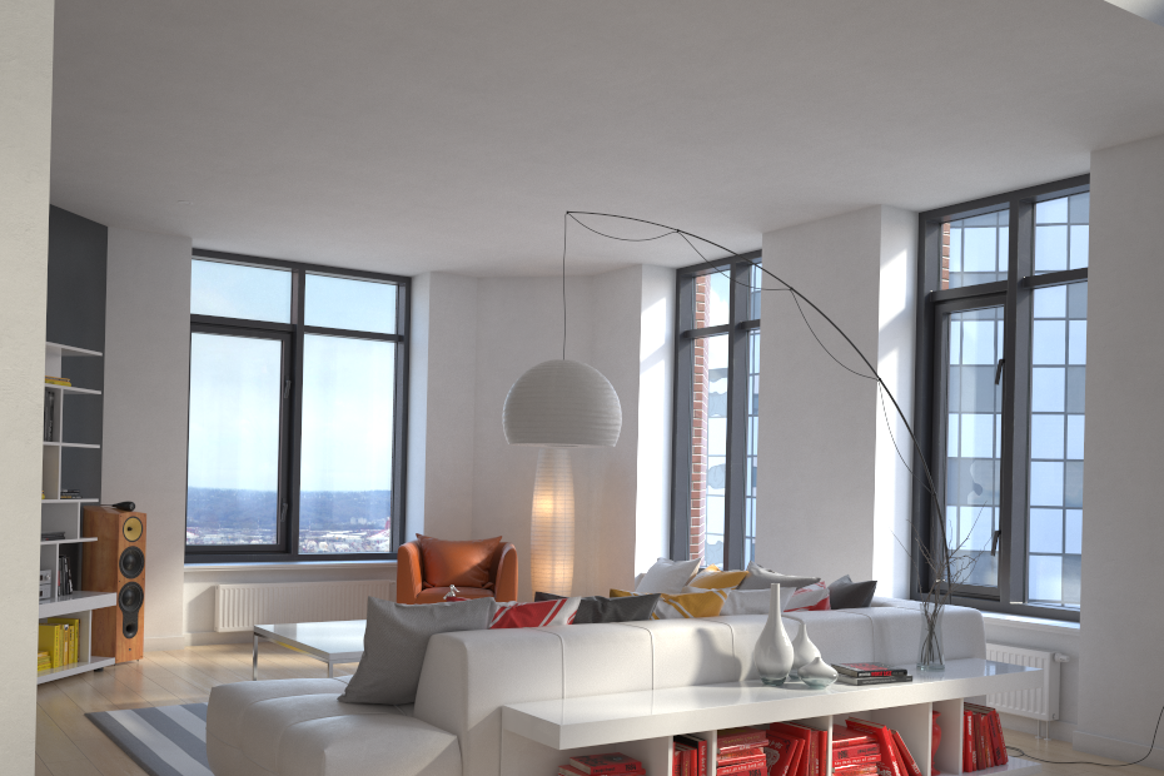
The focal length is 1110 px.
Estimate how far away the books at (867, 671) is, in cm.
454.4
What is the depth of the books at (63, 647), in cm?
686.7
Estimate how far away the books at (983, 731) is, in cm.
493.2
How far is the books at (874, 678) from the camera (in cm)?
456.5
